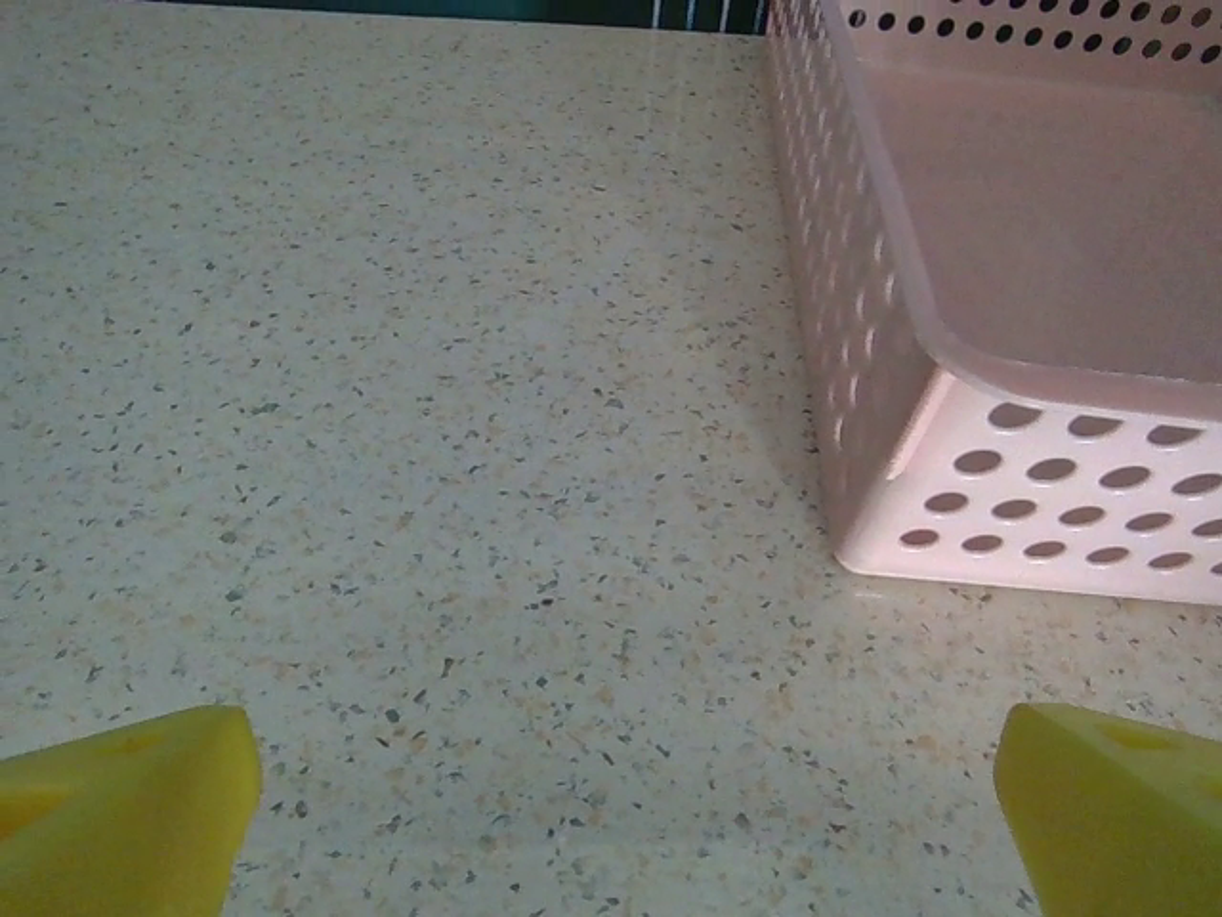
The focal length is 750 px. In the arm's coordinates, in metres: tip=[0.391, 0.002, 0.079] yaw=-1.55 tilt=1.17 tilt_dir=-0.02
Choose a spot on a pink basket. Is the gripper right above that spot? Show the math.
Pink basket: pixel (1003, 167)
Going straight down, the gripper lands at: (596, 872)
Error right in the image ≈ 0.170 m
Error up in the image ≈ 0.268 m
Image right, in the arm's axes = (cos(yaw), sin(yaw)) = (cos(-1.55), sin(-1.55)) = (0.021, -1.000)
Image up, in the arm's axes = (-sin(yaw), cos(yaw)) = (1.000, 0.021)
Move = error right × image right + error up × image up = 0.170 × (0.021, -1.000) + 0.268 × (1.000, 0.021) = (0.272, -0.164) m
New position = tip + move = (0.391, 0.002) + (0.272, -0.164) = (0.663, -0.162) m
Distance to move = √(0.272² + (-0.164)²) = 0.318 m
Lined up (within 0.02 m)? 0.318 ≥ 0.02, so no
